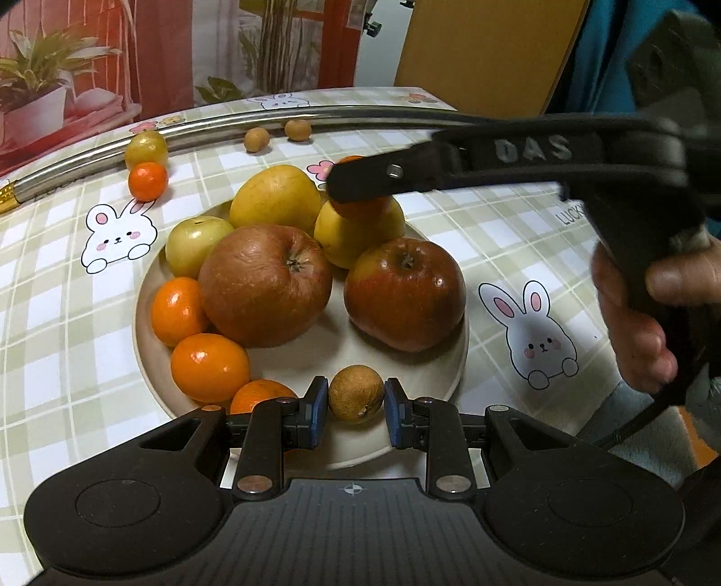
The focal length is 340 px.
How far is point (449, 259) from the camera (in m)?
0.167
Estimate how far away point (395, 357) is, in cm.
19.4
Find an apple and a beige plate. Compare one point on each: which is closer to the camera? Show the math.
Apple: at (404, 291), depth ≈ 15.7 cm
Beige plate: at (331, 345), depth ≈ 19.4 cm
Comparison: 15.7 < 19.4
Answer: apple
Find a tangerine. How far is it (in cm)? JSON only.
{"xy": [208, 367], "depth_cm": 13.9}
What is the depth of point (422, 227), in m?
0.280
